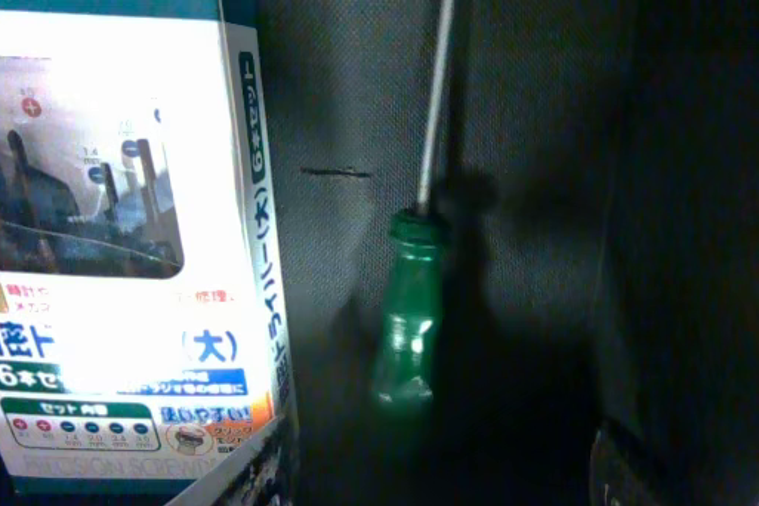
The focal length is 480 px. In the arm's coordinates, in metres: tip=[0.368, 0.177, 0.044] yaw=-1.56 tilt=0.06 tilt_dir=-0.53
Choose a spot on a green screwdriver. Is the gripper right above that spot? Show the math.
Green screwdriver: pixel (403, 392)
Going straight down, the gripper lands at: (444, 319)
Gap right in the image ≈ -0.012 m
Gap up in the image ≈ -0.016 m
Image right, in the arm's axes = (cos(yaw), sin(yaw)) = (cos(-1.56), sin(-1.56)) = (0.011, -1.000)
Image up, in the arm's axes = (-sin(yaw), cos(yaw)) = (1.000, 0.011)
Move = gap right × image right + gap up × image up = -0.012 × (0.011, -1.000) + (-0.016) × (1.000, 0.011) = (-0.016, 0.012) m
Goal = tip + move = (0.368, 0.177) + (-0.016, 0.012) = (0.352, 0.189) m
Distance to move = √((-0.016)² + 0.012²) = 0.02000 m
Lined up (within 0.02 m)? 0.02000 ≥ 0.02, so no
